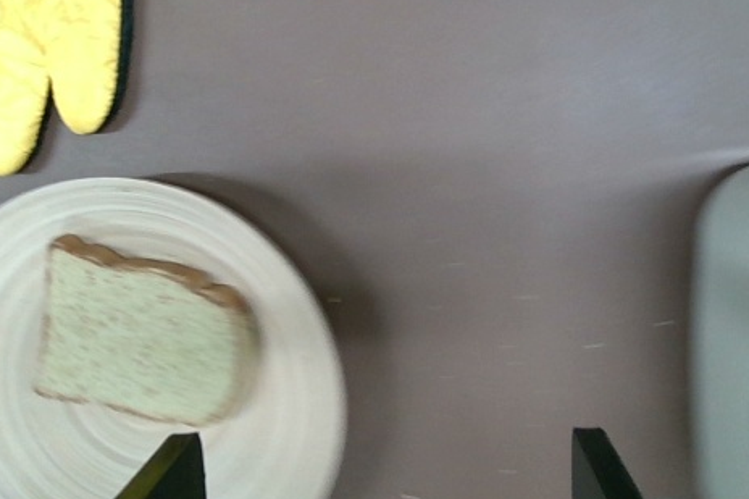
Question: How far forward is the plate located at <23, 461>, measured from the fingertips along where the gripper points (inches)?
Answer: Around 10.9 inches forward.

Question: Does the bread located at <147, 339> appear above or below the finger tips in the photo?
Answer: In the photo, the bread located at <147, 339> is above the finger tips.

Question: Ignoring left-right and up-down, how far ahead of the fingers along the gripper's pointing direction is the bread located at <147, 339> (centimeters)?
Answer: It's 25.6 centimeters.

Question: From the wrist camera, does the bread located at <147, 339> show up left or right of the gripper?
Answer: It's left for the bread located at <147, 339>.

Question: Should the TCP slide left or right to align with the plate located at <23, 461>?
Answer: Hmm, left.

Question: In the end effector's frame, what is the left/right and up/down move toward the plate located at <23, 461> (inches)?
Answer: The gripper should go 11.2 inches left and 6.1 inches down.

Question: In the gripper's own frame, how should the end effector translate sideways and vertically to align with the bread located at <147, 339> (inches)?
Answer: Aligning the claw with the bread located at <147, 339> in the tool frame takes 7.0 inches left and 2.2 inches down.

